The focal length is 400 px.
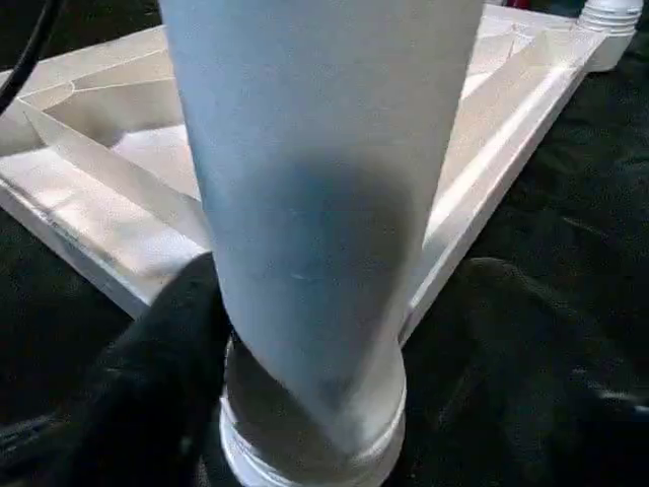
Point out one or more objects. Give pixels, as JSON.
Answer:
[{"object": "socket", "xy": [303, 446]}]

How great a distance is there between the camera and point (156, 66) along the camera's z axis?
301mm
